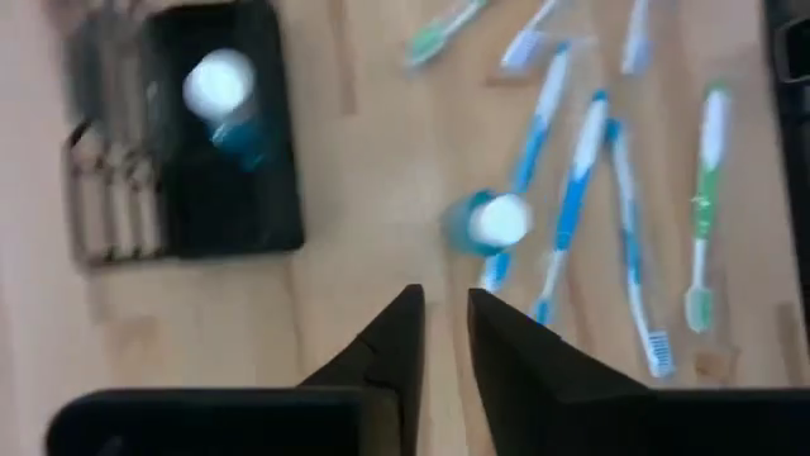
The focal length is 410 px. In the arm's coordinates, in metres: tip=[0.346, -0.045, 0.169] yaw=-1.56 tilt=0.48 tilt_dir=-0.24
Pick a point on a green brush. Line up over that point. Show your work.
Green brush: at (718, 100)
Spot straight below the gripper: (394, 288)
Offset right in the picture ≈ 0.238 m
Offset up in the picture ≈ 0.134 m
Picture right, in the arm's axes = (cos(yaw), sin(yaw)) = (cos(-1.56), sin(-1.56)) = (0.011, -1.000)
Picture up, in the arm's axes = (-sin(yaw), cos(yaw)) = (1.000, 0.011)
Move = offset right * picture right + offset up * picture up = 0.238 * (0.011, -1.000) + 0.134 * (1.000, 0.011) = (0.137, -0.237) m
Target = tip + move = (0.346, -0.045) + (0.137, -0.237) = (0.483, -0.282) m
Length of the move = sqrt(0.137^2 + (-0.237)^2) = 0.274 m
Lined up already (within 0.02 m)? 0.274 >= 0.02, so no
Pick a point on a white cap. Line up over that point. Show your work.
White cap: at (501, 217)
Spot straight below the gripper: (394, 288)
Offset right in the picture ≈ 0.042 m
Offset up in the picture ≈ 0.035 m
Picture right, in the arm's axes = (cos(yaw), sin(yaw)) = (cos(-1.56), sin(-1.56)) = (0.011, -1.000)
Picture up, in the arm's axes = (-sin(yaw), cos(yaw)) = (1.000, 0.011)
Move = offset right * picture right + offset up * picture up = 0.042 * (0.011, -1.000) + 0.035 * (1.000, 0.011) = (0.035, -0.042) m
Target = tip + move = (0.346, -0.045) + (0.035, -0.042) = (0.381, -0.087) m
Length of the move = sqrt(0.035^2 + (-0.042)^2) = 0.055 m
Lined up already (within 0.02 m)? 0.055 >= 0.02, so no
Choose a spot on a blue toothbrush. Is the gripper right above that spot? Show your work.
Blue toothbrush: at (591, 133)
Spot straight below the gripper: (394, 288)
Offset right in the picture ≈ 0.138 m
Offset up in the picture ≈ 0.107 m
Picture right, in the arm's axes = (cos(yaw), sin(yaw)) = (cos(-1.56), sin(-1.56)) = (0.011, -1.000)
Picture up, in the arm's axes = (-sin(yaw), cos(yaw)) = (1.000, 0.011)
Move = offset right * picture right + offset up * picture up = 0.138 * (0.011, -1.000) + 0.107 * (1.000, 0.011) = (0.109, -0.137) m
Target = tip + move = (0.346, -0.045) + (0.109, -0.137) = (0.455, -0.182) m
Length of the move = sqrt(0.109^2 + (-0.137)^2) = 0.175 m
Lined up (within 0.02 m)? 0.175 >= 0.02, so no
